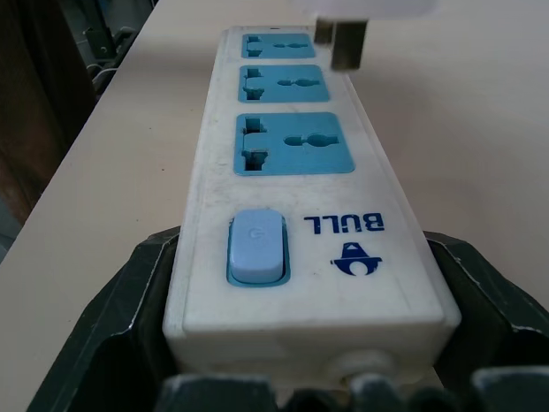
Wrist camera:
The power strip at pixel [294, 212] is how far from the camera? -> 7.7 centimeters
If I drew a straight line from pixel [347, 310] to the power strip at pixel [294, 212], how long would it be? -> 2.4 centimeters
Distance from camera to pixel [209, 110] minus distance to pixel [402, 204]: what is it? -> 3.2 centimeters
Let me know the depth of pixel [403, 323]. -> 6.1 centimeters
depth of pixel [19, 265] -> 11.0 centimeters
Estimate depth: pixel [347, 310]. -> 6.1 centimeters
please estimate depth for pixel [252, 307] -> 6.2 centimeters
Guess how far pixel [116, 290] is from the lens. -> 6.3 centimeters
